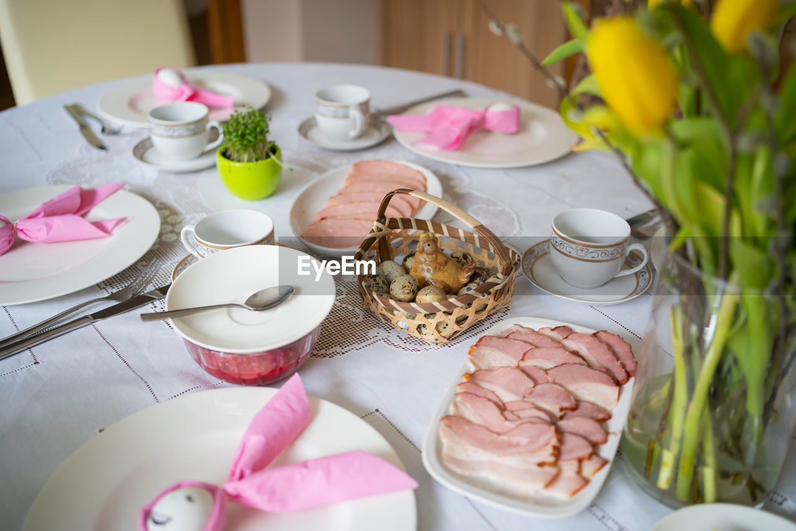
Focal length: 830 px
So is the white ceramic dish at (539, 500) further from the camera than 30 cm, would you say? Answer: yes
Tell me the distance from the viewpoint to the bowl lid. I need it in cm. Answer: About 78.2 cm.
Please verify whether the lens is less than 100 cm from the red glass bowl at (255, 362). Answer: yes
